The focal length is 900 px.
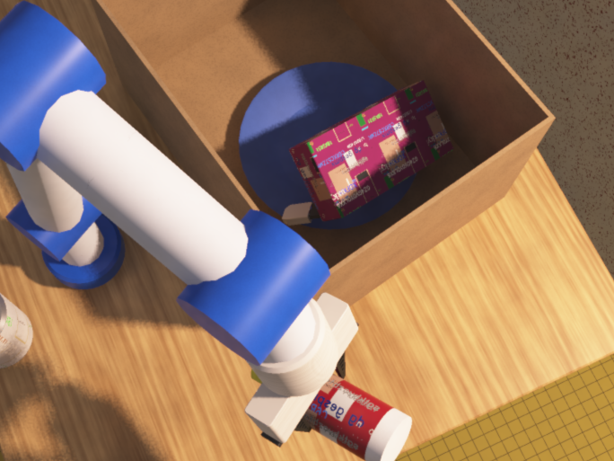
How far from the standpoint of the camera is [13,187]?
43.06 inches

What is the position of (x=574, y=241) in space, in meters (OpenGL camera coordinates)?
(0.324, -0.013, -1.086)

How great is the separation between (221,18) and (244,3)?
3.6 cm

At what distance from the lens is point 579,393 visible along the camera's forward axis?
176.4cm

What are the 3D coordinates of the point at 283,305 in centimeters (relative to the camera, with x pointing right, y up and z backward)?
(-1.5, -4.7, -56.6)

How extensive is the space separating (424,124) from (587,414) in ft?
3.104

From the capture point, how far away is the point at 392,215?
1.089 meters

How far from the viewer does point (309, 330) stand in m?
0.631

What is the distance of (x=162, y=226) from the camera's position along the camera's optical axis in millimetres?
551

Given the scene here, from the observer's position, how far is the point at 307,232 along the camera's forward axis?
1.080 metres

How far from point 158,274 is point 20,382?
19.9cm

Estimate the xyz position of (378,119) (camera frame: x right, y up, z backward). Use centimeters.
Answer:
(8.1, 12.6, -101.4)

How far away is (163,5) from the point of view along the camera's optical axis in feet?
3.427

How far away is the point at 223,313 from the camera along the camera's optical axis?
55.2 centimetres

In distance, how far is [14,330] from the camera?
964 mm

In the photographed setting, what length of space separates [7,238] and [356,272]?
443 mm

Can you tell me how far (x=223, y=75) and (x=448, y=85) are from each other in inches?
11.41

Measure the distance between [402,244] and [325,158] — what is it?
0.126 metres
